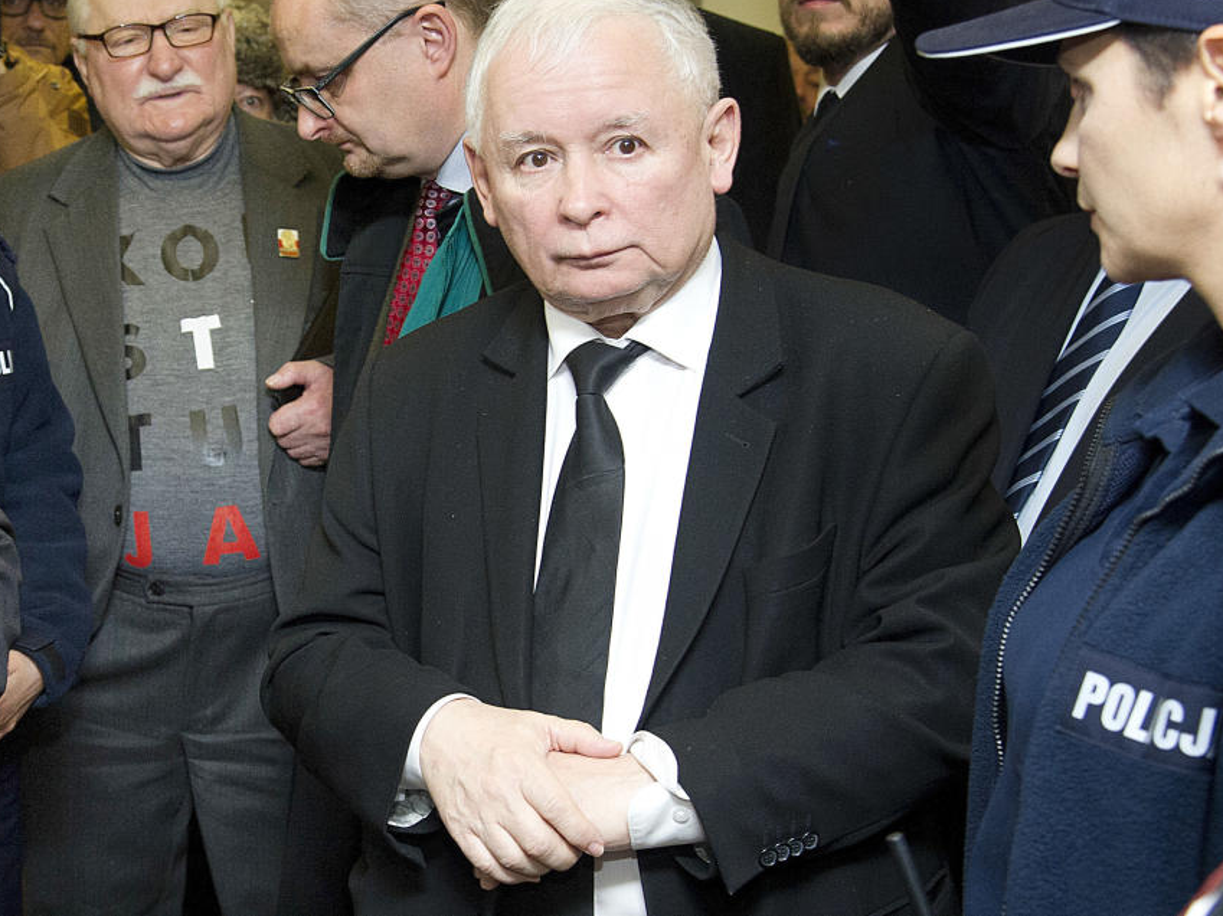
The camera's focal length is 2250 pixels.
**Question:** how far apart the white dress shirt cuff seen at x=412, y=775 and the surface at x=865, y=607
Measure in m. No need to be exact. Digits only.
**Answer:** 0.3

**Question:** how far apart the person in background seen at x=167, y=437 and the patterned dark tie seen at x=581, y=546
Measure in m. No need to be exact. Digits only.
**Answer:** 0.7

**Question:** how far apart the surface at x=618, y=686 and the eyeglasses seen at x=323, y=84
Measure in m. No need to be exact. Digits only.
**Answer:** 0.7

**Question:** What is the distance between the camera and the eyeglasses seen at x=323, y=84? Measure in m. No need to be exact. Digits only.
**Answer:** 2.0

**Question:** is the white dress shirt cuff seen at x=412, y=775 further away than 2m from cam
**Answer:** no

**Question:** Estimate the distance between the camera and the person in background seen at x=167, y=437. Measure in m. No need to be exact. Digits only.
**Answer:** 2.1

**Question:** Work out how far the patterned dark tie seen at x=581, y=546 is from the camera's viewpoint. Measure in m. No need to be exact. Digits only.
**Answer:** 1.5

